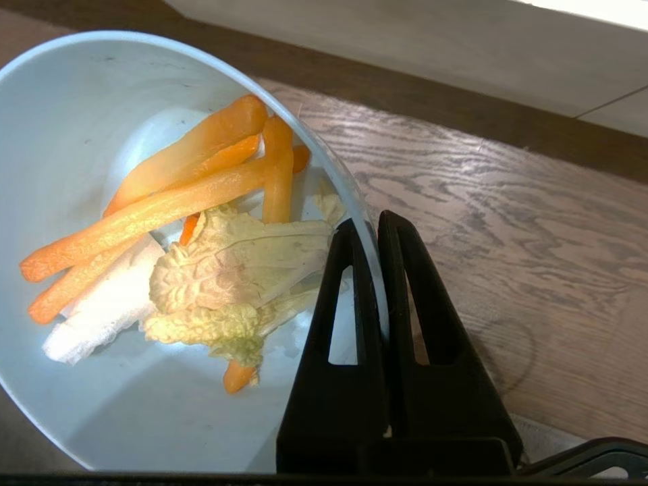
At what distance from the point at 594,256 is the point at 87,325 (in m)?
0.736

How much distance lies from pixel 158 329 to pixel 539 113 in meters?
0.697

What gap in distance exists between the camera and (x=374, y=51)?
0.543m

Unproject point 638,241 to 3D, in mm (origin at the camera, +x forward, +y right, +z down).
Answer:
(655, 490, -2)

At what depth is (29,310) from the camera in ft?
0.428

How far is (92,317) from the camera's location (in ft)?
0.439

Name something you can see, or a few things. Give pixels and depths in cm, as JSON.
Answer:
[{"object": "dish", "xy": [40, 169], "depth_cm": 12.7}, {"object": "scraps", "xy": [195, 202], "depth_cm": 12.5}]

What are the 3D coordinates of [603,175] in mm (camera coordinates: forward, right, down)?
(656, 434, -105)

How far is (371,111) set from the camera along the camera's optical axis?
728 mm

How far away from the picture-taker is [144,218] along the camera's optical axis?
0.125m

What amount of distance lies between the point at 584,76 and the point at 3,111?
452mm

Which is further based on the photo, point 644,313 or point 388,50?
point 644,313

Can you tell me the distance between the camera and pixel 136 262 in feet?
0.450

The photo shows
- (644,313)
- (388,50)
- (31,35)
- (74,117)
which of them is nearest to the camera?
(74,117)

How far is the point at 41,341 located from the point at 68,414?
23 mm

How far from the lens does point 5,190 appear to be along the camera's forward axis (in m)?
0.122

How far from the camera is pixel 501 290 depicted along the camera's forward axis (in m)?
0.710

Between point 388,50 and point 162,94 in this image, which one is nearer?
point 162,94
